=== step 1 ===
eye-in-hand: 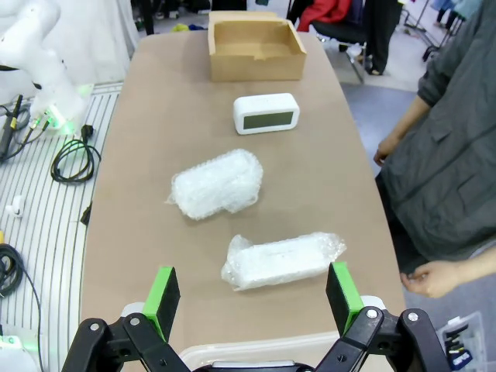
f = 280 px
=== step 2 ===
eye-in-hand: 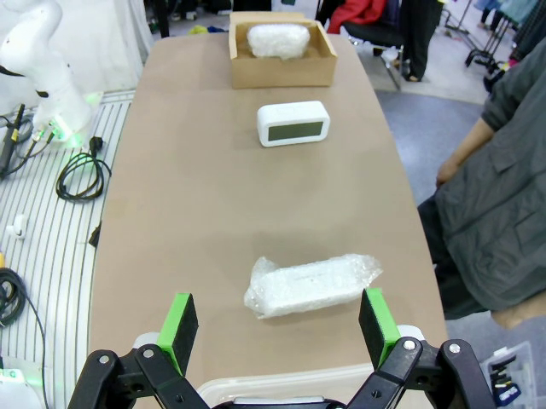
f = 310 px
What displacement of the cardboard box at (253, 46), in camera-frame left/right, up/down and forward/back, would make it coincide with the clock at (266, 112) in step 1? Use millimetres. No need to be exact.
right by 20; down by 281; back by 218

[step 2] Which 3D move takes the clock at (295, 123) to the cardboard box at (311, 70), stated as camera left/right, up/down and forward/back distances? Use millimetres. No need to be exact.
right by 49; up by 161; forward by 101

